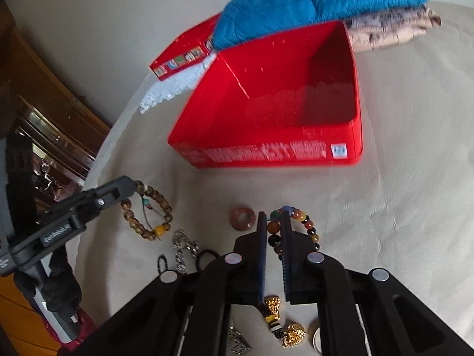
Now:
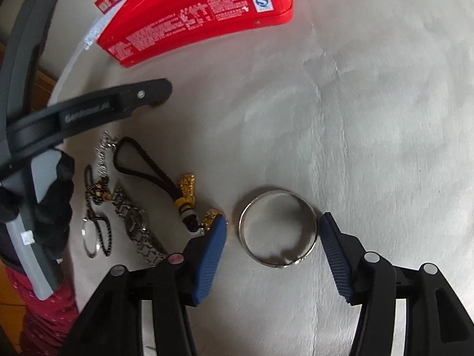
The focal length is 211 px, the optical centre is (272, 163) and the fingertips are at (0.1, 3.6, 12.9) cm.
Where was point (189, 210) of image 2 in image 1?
[277, 325]
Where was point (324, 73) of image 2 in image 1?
[385, 227]
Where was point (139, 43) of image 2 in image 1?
[215, 156]
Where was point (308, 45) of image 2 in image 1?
[375, 196]
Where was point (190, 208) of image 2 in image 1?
[277, 323]
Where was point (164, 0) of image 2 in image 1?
[242, 126]
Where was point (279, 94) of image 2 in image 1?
[351, 245]
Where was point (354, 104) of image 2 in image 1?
[404, 257]
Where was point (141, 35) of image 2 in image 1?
[218, 152]
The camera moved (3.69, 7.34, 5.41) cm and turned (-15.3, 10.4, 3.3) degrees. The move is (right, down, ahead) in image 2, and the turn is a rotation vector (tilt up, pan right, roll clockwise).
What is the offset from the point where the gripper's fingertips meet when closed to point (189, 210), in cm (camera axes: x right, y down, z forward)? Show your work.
Same point in image 1: (277, 325)
Lens distortion: too large to triangulate
Depth by eye ≈ 13.1 cm
Right of the camera ≈ -5.6 cm
Down from the camera ≈ 3.1 cm
Offset = (right, down, depth) − fingertips = (-5.6, 3.1, 13.1) − (0.1, 3.6, 12.9) = (-5.7, -0.5, 0.2) cm
Would the fingertips close on that exact spot? no
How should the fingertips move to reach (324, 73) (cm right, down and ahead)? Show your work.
Same point in image 1: (385, 227)
Lens distortion: too large to triangulate
Depth by eye ≈ 14.6 cm
Right of the camera ≈ 3.9 cm
Down from the camera ≈ -6.8 cm
Offset = (right, down, depth) − fingertips = (3.9, -6.8, 14.6) − (0.1, 3.6, 12.9) = (3.8, -10.4, 1.7) cm
Would the fingertips close on that exact spot? no
